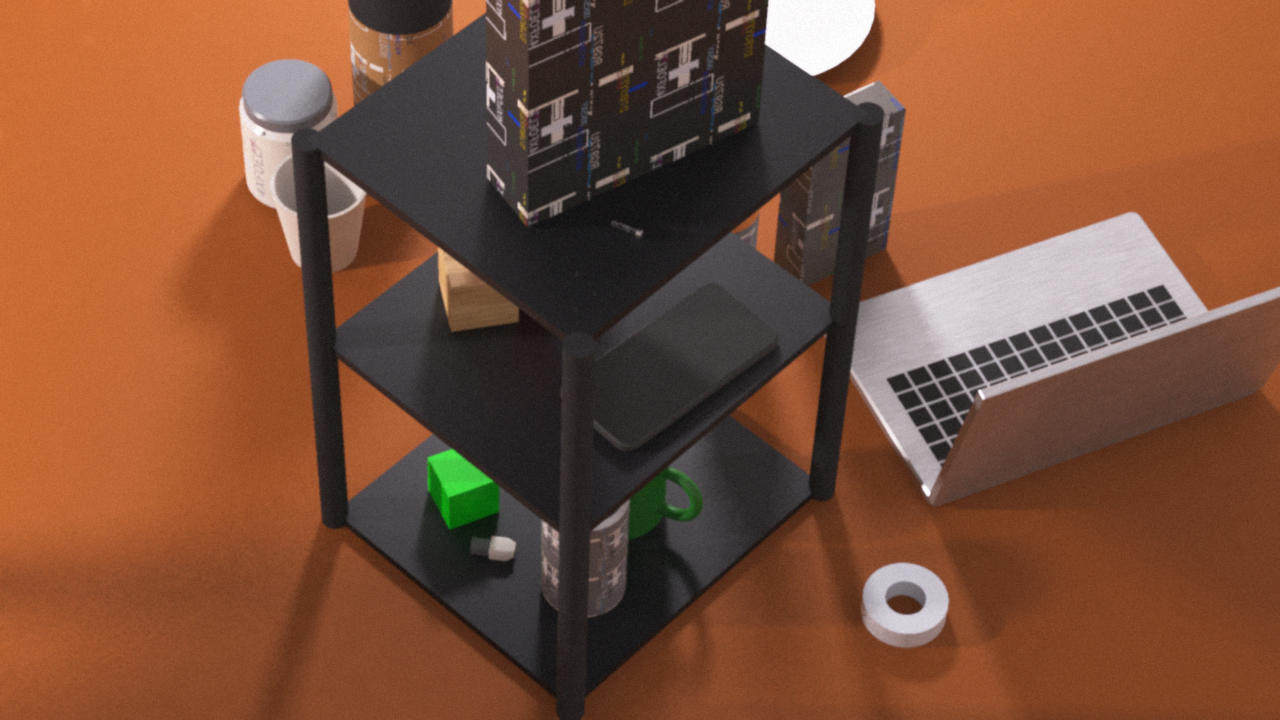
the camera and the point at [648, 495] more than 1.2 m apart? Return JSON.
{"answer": true}

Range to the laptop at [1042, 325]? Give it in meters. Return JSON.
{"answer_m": 2.63}

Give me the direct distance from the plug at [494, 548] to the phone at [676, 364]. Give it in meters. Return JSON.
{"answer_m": 0.25}

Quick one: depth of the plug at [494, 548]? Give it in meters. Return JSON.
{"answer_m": 2.46}

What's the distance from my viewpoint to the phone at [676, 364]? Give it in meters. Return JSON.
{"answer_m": 2.31}

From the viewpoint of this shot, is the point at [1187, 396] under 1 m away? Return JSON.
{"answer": false}

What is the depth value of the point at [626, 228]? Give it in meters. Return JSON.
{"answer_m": 2.11}

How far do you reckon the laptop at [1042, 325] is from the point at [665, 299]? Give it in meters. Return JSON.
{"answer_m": 0.42}

